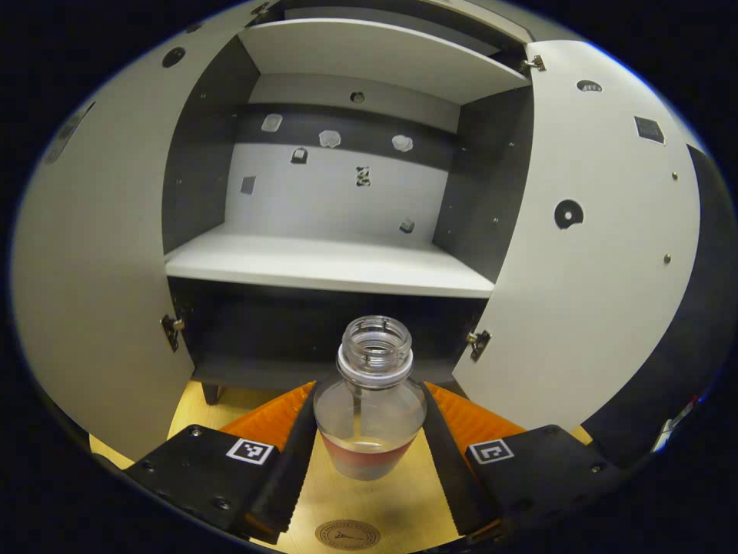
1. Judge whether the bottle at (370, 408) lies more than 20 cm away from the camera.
No
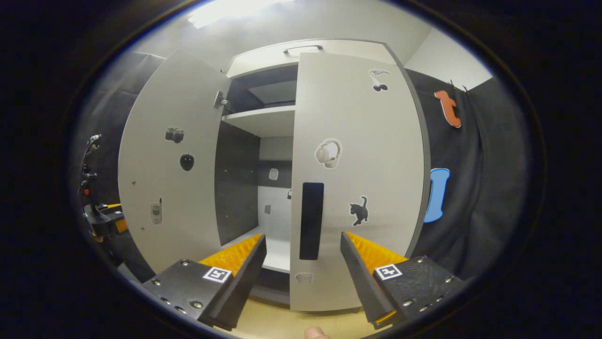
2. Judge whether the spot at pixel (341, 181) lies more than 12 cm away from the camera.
Yes
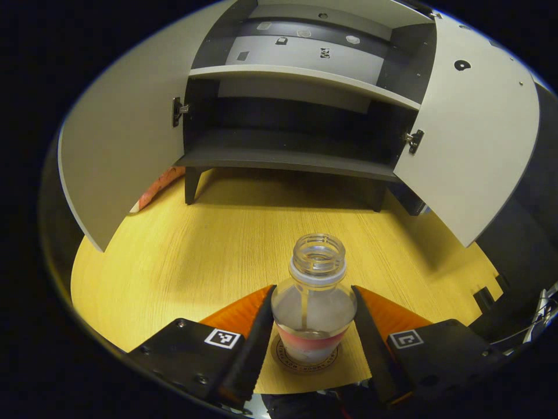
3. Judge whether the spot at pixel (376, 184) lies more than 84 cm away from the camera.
No
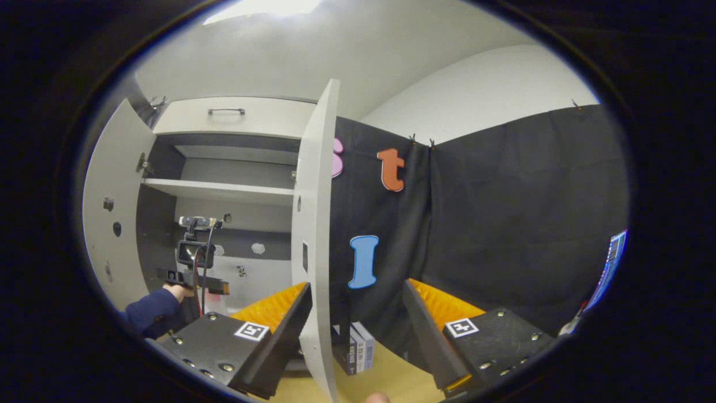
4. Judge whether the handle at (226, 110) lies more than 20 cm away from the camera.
Yes
